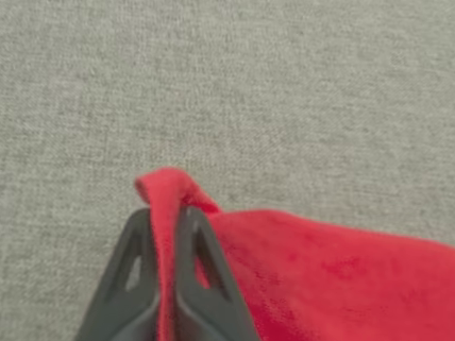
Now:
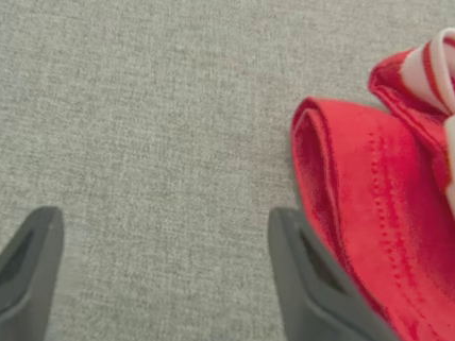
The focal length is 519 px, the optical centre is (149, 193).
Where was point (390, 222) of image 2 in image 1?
moved
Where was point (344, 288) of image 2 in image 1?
on the gripper
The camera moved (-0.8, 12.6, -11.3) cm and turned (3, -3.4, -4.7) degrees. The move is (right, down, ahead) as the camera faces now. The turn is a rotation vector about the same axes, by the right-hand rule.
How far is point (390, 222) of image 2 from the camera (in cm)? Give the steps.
Same point in image 1: it moved, so can't triangulate
Depth by eye ≈ 14.1 cm
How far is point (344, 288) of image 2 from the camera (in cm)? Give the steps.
Same point in image 1: it moves with the camera, so can't triangulate
Depth by eye ≈ 8.1 cm
